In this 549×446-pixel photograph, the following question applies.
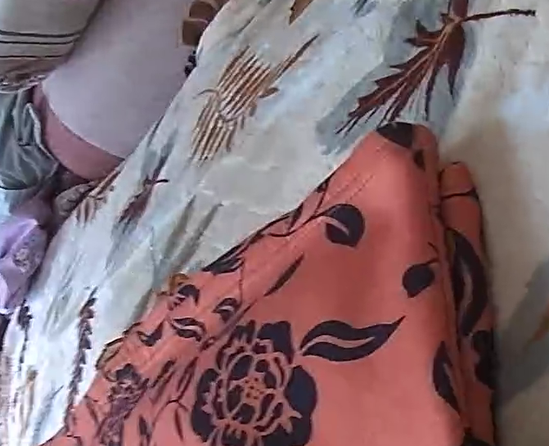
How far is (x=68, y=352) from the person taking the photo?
1.933 ft

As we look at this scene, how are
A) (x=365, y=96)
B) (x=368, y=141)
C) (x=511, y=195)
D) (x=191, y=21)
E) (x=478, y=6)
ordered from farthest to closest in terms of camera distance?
(x=191, y=21)
(x=365, y=96)
(x=478, y=6)
(x=368, y=141)
(x=511, y=195)

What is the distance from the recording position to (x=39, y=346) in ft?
2.457

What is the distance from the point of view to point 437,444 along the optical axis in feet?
0.421

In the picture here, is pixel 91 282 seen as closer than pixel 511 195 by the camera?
No

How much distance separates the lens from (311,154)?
0.318m

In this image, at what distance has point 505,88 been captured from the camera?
20.6 cm

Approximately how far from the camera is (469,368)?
144mm

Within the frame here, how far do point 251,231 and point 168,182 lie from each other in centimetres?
20.1

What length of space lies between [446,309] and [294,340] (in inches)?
2.64

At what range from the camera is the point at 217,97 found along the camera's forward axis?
1.640 ft

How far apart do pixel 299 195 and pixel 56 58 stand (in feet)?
1.691

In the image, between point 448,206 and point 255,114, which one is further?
point 255,114

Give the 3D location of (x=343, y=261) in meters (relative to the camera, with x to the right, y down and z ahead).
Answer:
(0.027, 0.015, 0.195)

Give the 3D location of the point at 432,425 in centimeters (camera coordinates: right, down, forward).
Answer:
(4.6, 5.8, 13.2)

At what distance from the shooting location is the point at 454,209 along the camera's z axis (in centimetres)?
18.2

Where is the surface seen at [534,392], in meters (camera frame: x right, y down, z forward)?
(0.080, 0.049, 0.133)

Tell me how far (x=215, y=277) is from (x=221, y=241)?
0.080 metres

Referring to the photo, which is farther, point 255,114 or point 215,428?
point 255,114

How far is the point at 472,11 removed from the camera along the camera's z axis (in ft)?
0.797

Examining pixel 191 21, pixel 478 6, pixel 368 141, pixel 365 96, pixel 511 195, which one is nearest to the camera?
pixel 511 195

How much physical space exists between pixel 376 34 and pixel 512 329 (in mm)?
232
